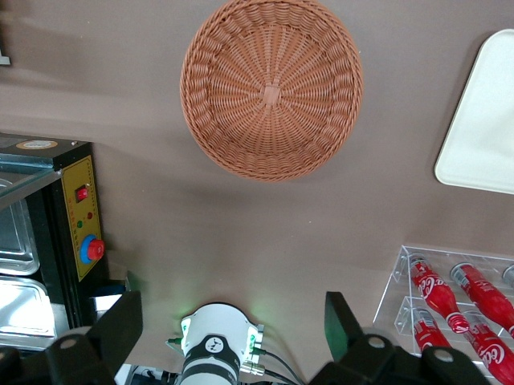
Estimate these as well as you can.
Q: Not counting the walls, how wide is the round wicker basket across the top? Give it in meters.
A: 0.274
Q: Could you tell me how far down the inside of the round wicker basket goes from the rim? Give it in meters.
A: 0.046
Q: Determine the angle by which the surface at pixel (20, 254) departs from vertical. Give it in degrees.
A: 80
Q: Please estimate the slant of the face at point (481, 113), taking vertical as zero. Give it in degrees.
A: 90
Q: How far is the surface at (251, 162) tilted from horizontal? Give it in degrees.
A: 57
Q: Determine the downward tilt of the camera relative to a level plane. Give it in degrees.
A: 67
